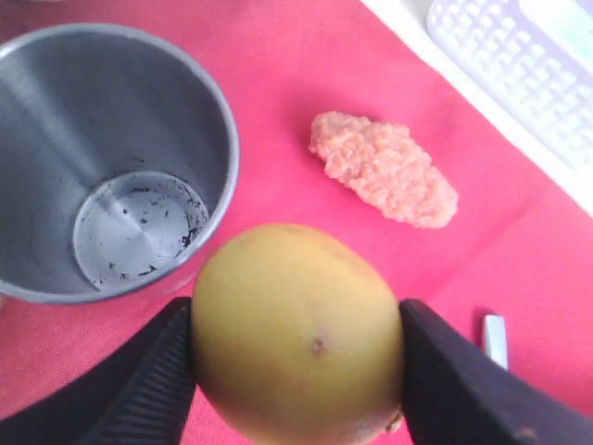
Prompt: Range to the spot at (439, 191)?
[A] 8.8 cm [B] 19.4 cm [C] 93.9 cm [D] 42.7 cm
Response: B

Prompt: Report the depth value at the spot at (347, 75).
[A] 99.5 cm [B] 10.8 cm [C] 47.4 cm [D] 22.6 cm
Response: D

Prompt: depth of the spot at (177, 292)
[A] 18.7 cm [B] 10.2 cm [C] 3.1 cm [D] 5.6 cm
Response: A

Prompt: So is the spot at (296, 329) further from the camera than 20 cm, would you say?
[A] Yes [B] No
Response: B

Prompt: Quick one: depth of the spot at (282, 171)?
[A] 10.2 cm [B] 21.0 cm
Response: B

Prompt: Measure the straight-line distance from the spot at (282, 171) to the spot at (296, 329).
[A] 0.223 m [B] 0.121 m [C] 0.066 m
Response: B

